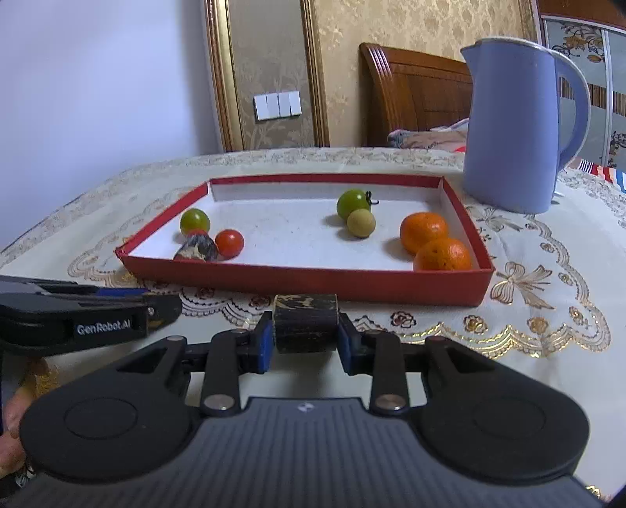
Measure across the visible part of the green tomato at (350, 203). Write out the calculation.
Physical size ~ 3.4 cm
Endpoints: (336, 210), (366, 196)
Size in the image = sqrt((366 - 336)**2 + (210 - 196)**2) = 33 px
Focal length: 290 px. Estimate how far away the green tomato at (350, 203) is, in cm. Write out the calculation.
Depth = focal length * physical size / size in the image = 290 * 3.4 / 33 = 29.9 cm
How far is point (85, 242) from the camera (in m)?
0.35
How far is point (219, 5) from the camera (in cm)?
69.5
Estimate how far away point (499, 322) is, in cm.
17.0
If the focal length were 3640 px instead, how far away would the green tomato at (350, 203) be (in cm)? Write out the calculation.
Depth = focal length * physical size / size in the image = 3640 * 3.4 / 33 = 375.0 cm
